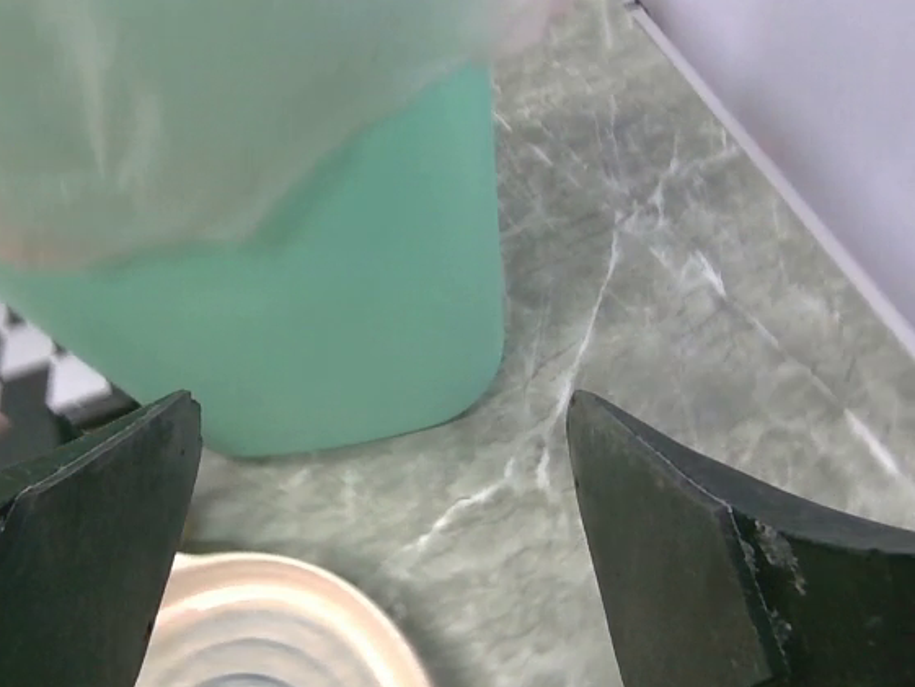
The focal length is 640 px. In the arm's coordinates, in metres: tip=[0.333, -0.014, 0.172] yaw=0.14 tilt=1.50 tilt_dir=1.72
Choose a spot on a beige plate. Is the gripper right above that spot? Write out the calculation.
Beige plate: at (253, 624)
Spot straight below the gripper: (476, 585)
Error right in the picture ≈ -0.097 m
Error up in the picture ≈ -0.015 m
Picture right, in the arm's axes = (cos(yaw), sin(yaw)) = (cos(0.14), sin(0.14)) = (0.990, 0.140)
Picture up, in the arm's axes = (-sin(yaw), cos(yaw)) = (-0.140, 0.990)
Move = error right × picture right + error up × picture up = -0.097 × (0.990, 0.140) + (-0.015) × (-0.140, 0.990) = (-0.094, -0.028) m
New position = tip + move = (0.333, -0.014) + (-0.094, -0.028) = (0.239, -0.042) m
Distance to move = √((-0.094)² + (-0.028)²) = 0.098 m
Lined up (within 0.02 m)? 0.098 ≥ 0.02, so no
